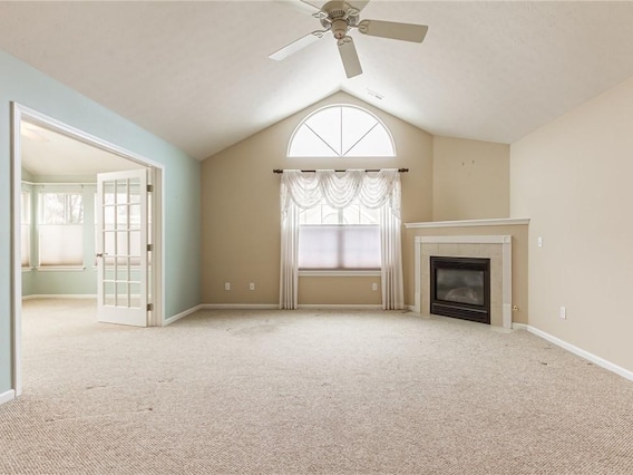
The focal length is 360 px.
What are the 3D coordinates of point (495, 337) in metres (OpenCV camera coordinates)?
(2.10, 1.17, 4.12)

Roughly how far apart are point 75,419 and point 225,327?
243 cm

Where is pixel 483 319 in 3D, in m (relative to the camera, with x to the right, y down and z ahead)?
(2.27, 1.11, 4.78)

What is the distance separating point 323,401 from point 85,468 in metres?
1.37

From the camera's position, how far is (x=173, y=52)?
3.37m

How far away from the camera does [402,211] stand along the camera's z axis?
229 inches

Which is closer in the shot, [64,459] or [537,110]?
[64,459]

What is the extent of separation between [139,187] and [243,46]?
95.0 inches

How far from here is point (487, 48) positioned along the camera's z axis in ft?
10.7

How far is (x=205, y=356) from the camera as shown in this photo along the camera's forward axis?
3557 millimetres

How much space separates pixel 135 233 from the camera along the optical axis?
16.1ft

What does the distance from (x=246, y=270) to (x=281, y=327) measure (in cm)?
157

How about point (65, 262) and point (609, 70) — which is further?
point (65, 262)

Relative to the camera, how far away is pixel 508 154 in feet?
16.6

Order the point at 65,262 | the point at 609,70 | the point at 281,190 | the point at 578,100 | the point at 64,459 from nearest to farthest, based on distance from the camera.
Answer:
the point at 64,459, the point at 609,70, the point at 578,100, the point at 281,190, the point at 65,262

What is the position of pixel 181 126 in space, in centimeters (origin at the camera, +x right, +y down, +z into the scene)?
(-174, -143, 471)

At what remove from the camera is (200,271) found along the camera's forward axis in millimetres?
5989

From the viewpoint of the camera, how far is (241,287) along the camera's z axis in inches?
235

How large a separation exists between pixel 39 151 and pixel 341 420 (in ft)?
25.1

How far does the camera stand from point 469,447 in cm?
191

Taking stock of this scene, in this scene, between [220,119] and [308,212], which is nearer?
[220,119]

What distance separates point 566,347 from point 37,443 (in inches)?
175

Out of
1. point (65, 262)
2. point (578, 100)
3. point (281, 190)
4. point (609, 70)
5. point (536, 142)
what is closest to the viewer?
point (609, 70)
